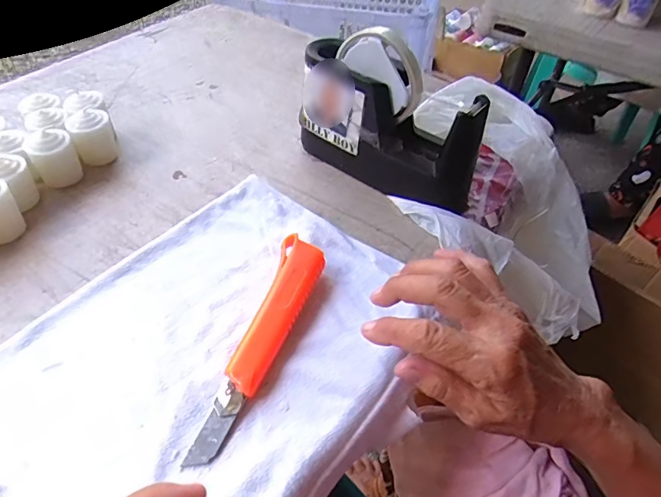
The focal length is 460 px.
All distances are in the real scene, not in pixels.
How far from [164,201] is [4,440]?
22.7 cm

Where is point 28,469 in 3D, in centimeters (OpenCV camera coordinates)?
(-17.5, 12.8, 26.5)

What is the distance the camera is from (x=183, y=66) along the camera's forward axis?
0.626 m

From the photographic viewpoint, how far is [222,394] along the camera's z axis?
0.296 metres

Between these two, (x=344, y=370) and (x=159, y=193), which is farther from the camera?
(x=159, y=193)

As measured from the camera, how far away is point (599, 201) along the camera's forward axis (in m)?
1.494

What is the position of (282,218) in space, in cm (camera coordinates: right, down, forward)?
(-4.3, -2.7, 41.4)

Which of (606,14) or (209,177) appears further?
(606,14)

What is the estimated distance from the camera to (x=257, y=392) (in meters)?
0.303

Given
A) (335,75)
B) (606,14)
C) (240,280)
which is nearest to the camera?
(240,280)

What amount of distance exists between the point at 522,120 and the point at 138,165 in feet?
1.331

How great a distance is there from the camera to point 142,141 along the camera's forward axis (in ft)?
1.651

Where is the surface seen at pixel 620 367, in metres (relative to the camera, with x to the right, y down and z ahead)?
(0.444, 0.182, 0.701)

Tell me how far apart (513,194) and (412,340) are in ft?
0.890

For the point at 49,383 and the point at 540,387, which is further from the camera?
the point at 49,383

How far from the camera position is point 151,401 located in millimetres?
296

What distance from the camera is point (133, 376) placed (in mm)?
306

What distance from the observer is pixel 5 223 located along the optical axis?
0.382 meters

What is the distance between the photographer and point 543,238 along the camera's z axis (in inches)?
19.35

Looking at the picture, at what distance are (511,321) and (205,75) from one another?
0.517 m

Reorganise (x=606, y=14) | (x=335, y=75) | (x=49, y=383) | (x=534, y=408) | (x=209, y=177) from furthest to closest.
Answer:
(x=606, y=14), (x=209, y=177), (x=335, y=75), (x=49, y=383), (x=534, y=408)

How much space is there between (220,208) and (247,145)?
11.2cm

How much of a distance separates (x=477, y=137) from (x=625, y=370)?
1.715 ft
